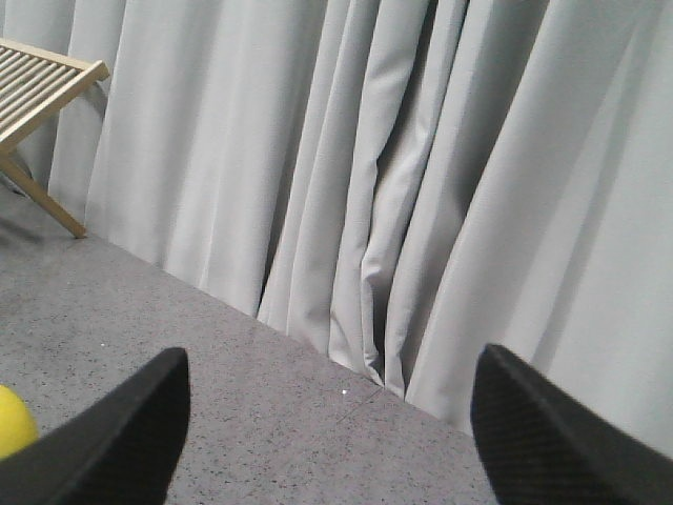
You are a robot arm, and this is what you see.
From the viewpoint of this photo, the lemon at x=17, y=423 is 32 cm away.
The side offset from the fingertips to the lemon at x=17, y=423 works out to 19 cm left.
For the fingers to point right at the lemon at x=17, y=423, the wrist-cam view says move down.
